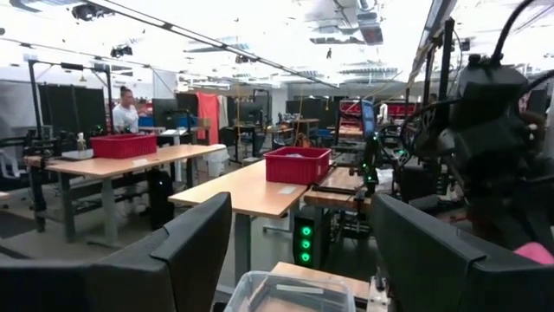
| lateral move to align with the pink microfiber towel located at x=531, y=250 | 0.205 m to the right |
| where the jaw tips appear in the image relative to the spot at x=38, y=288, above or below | above |
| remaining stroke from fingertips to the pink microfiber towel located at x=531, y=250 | 0.100 m |
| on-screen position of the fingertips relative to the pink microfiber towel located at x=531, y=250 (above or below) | above |
